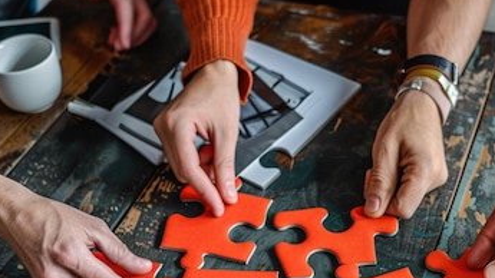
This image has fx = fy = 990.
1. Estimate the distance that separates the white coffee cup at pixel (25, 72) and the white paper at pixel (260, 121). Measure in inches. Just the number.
9.5
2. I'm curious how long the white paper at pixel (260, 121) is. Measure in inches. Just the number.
11.9
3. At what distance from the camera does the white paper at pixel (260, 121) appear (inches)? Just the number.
40.7
